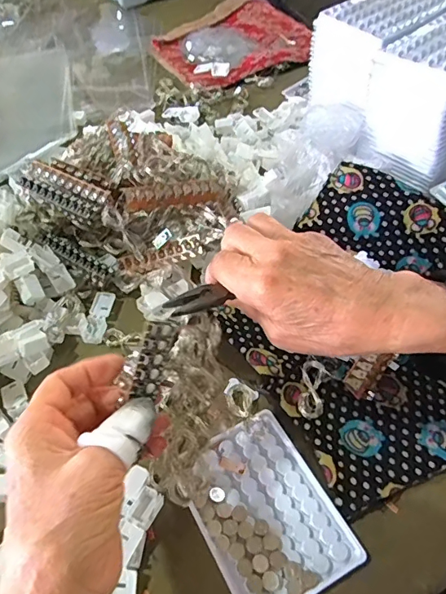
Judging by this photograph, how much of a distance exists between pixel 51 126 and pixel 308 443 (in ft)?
1.83

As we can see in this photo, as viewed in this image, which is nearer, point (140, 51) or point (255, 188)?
point (255, 188)

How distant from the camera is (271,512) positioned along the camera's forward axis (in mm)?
336

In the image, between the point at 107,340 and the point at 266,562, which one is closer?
the point at 266,562

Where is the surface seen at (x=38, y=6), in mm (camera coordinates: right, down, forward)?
(-361, -567, 923)

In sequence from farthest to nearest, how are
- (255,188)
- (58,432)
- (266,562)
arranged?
(255,188) → (266,562) → (58,432)

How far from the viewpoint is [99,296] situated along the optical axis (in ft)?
1.53

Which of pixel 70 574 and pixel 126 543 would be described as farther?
pixel 126 543

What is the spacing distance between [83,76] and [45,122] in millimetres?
140

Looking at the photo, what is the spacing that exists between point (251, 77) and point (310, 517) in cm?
64.1

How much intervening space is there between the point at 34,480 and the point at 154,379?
90 millimetres

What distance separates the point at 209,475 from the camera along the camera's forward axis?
0.35 meters

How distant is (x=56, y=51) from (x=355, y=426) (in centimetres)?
72.5

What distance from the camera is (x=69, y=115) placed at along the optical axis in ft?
2.21

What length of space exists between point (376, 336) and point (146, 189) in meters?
0.29

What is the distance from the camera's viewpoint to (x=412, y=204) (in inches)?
17.91

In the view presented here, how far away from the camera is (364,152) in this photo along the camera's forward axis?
0.51 meters

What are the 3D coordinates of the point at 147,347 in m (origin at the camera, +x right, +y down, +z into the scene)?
(-0.044, 0.030, 0.267)

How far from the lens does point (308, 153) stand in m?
0.49

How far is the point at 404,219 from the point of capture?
454 mm

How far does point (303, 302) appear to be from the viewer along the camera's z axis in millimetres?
275

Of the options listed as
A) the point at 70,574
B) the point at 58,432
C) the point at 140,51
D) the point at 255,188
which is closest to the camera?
the point at 70,574

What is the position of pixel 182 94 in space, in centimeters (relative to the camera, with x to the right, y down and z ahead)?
(-6.0, -29.6, 69.1)
